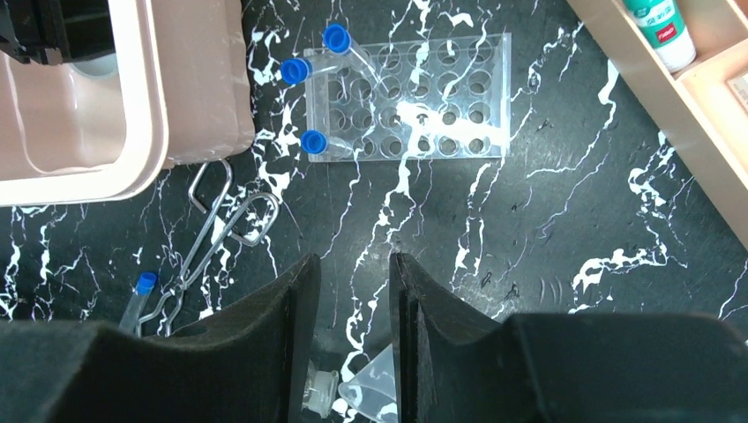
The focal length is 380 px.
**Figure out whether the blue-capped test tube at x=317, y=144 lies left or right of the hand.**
left

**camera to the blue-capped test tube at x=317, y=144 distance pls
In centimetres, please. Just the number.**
21.1

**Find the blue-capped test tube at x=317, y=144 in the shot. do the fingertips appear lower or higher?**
lower

